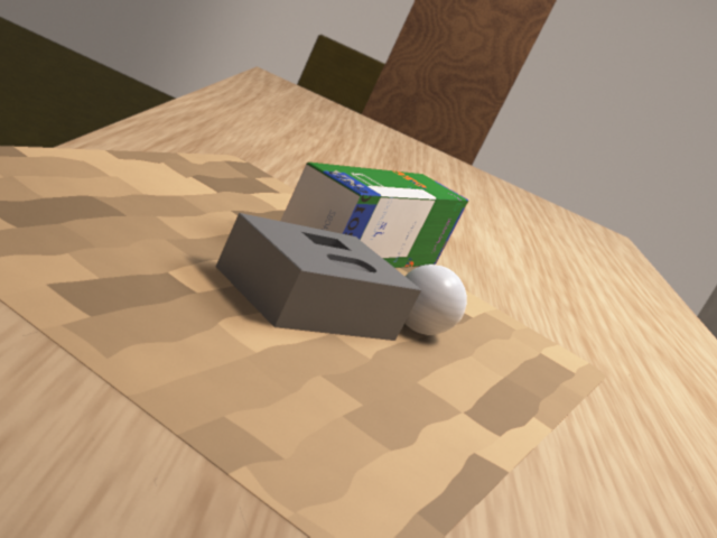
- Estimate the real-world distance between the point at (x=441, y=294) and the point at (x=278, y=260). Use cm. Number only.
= 11
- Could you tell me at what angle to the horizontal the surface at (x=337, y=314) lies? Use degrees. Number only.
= 90
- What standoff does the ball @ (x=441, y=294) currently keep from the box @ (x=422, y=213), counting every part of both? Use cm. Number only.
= 4
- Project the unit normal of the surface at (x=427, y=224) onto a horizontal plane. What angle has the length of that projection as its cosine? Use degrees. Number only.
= 0
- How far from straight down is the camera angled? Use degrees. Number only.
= 74
